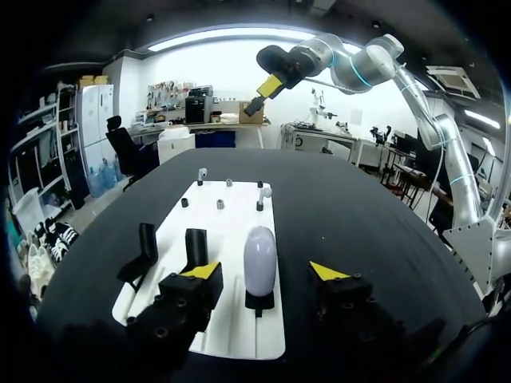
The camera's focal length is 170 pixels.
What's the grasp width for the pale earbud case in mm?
22 millimetres.

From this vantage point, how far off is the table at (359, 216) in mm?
271 millimetres.

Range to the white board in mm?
206 millimetres.

